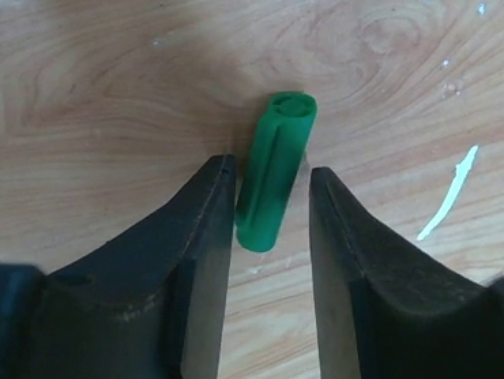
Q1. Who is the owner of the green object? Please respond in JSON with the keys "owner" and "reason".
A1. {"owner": null, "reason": "Ownership cannot be determined from the photo."}

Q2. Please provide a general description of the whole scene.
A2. A green cylindrical object, resembling a marker cap, lies on a surface with a wood-grain pattern. Two dark gripper fingers extend from the bottom of the view on either side of it. A pale streak and several small light specks are also visible on the surface.

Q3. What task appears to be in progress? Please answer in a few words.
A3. Grasping a small green cylindrical object.

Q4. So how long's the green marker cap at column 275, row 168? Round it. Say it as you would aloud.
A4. four centimetres

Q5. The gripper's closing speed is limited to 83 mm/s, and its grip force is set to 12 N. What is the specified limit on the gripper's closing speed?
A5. 83 mm/s

